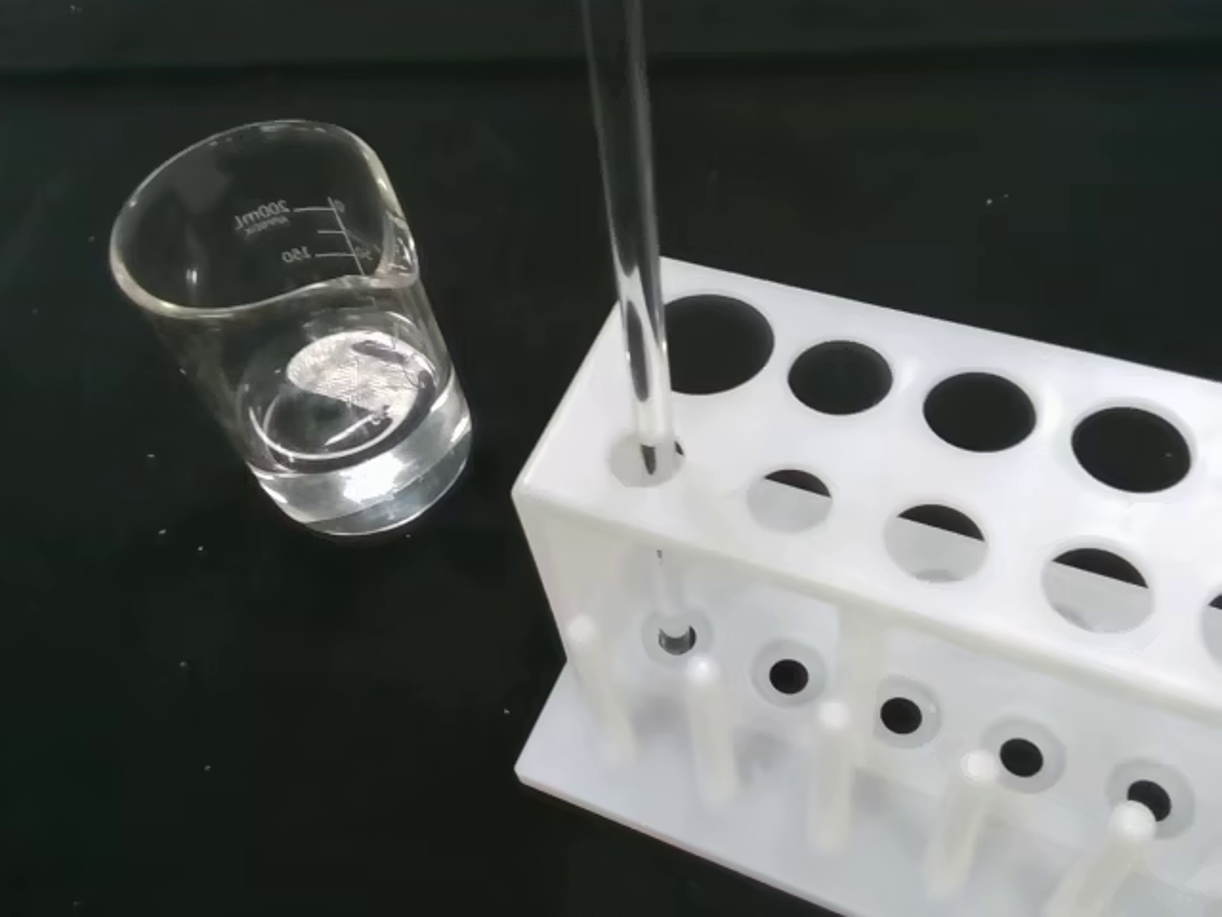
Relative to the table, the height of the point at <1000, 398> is 0.086m.
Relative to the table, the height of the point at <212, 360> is 0.079m.
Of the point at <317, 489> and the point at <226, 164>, the point at <226, 164> is higher.
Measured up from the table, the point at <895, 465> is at 0.090m.
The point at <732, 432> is 0.090m above the table.
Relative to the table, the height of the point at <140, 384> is 0.000m.
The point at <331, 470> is 0.030m above the table.
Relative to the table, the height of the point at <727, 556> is 0.090m.
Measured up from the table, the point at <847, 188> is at 0.000m.
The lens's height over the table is 0.283m.
